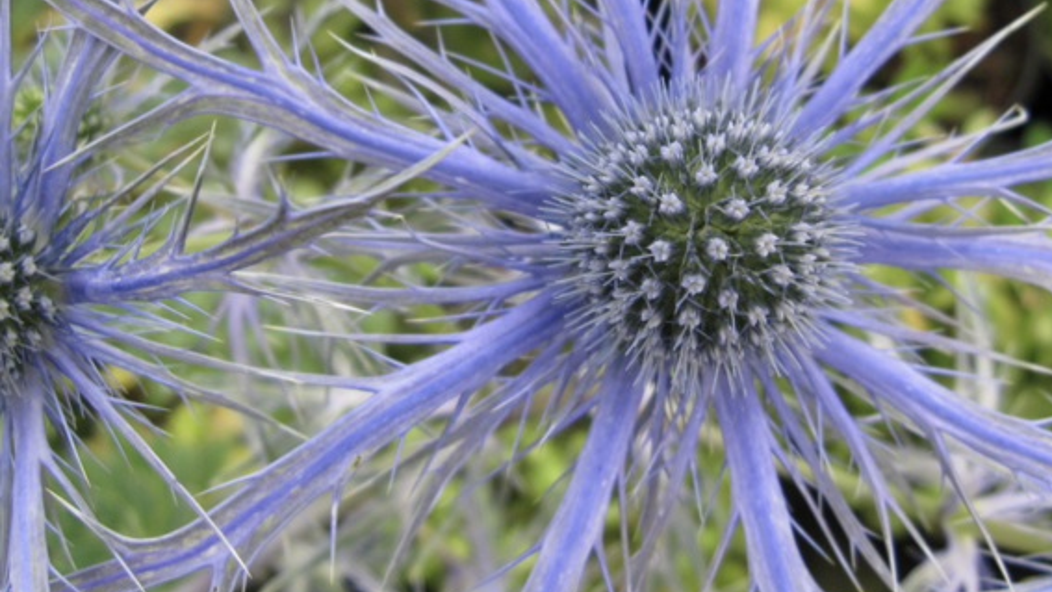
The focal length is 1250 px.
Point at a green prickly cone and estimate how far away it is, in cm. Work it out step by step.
Pixel: (700, 234)
Edge pixels: (563, 219), (848, 249)
Span in pixels = √((848 - 563)² + (249 - 219)²) = 287 px
Physical span ≈ 2.0 cm
Depth = focal length × physical span / span in pixels = 1250 × 2.0 / 287 = 8.7 cm
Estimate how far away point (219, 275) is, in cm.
7.3
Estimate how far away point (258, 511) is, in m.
0.08
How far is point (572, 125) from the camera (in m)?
0.09
